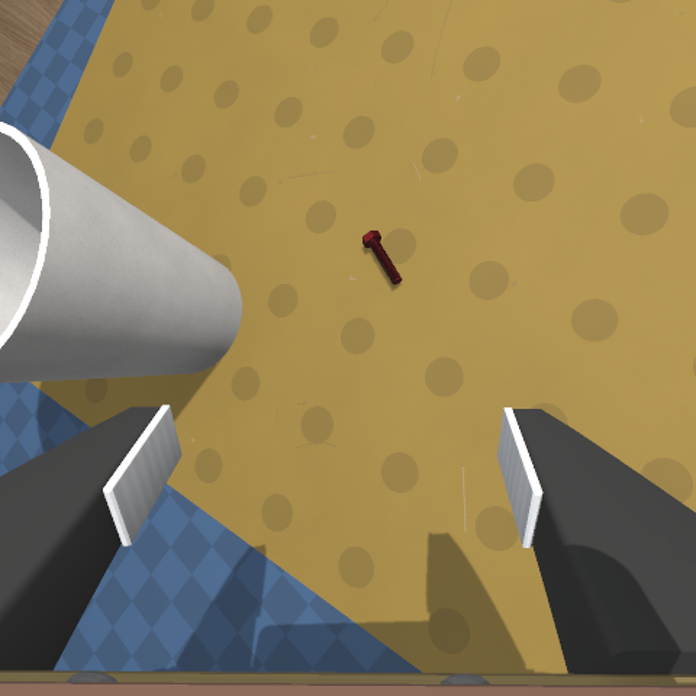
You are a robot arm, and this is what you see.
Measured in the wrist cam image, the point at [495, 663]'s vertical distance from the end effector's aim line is 0.13 m down.
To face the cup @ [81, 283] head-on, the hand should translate 0.09 m left and 0.00 m up.
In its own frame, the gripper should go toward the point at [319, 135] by 0.03 m left and 0.04 m up.
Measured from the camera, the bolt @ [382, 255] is 0.22 m away.
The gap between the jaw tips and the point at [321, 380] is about 0.13 m.
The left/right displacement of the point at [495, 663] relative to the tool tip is 0.05 m right.
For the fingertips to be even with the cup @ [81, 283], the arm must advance 0.07 m.
